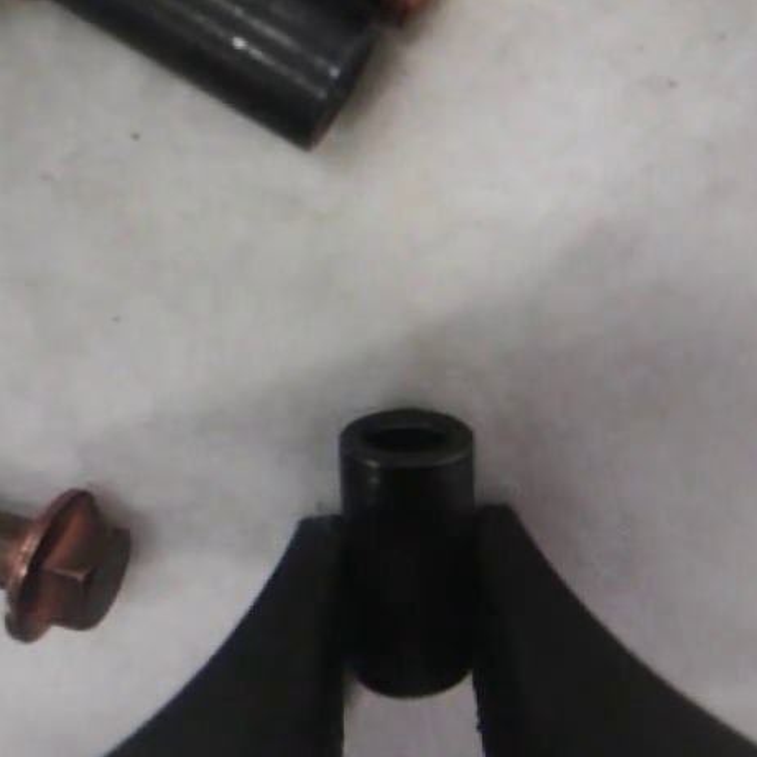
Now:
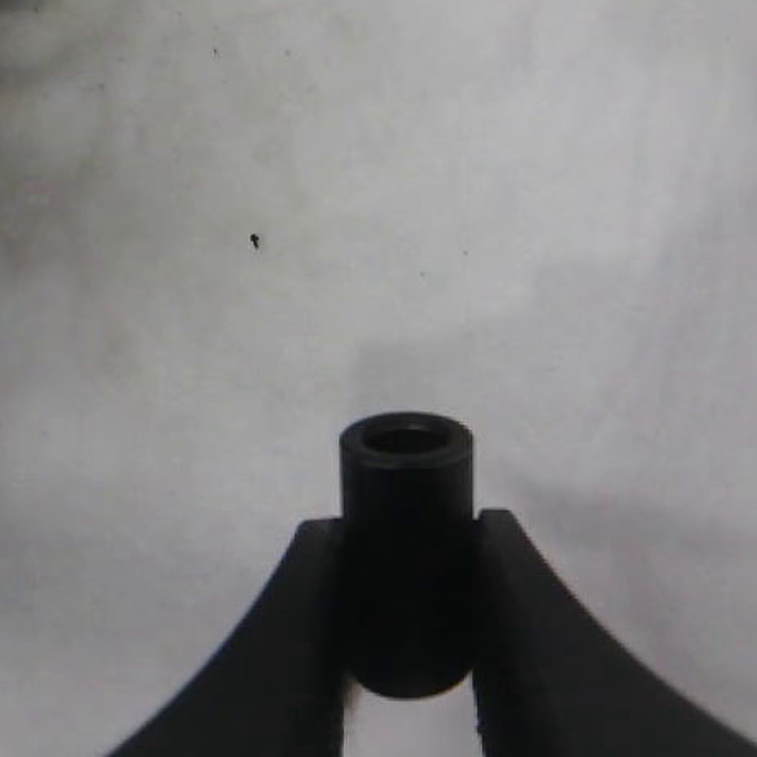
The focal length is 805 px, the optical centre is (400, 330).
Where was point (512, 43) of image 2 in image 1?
out of view
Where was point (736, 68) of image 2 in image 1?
out of view
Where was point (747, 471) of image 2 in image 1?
out of view
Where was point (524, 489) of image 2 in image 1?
out of view
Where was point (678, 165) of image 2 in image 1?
out of view
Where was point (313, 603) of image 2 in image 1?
on the gripper
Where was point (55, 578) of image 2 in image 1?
out of view
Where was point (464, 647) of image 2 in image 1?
on the gripper
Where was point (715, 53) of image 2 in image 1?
out of view
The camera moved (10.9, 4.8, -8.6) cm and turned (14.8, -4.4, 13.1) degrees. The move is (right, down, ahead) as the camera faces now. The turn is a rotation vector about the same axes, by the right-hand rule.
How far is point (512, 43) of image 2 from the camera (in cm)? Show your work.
Same point in image 1: out of view, so can't triangulate
Depth by eye ≈ 18.0 cm
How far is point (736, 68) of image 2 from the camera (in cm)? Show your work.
Same point in image 1: out of view, so can't triangulate
Depth by eye ≈ 17.7 cm
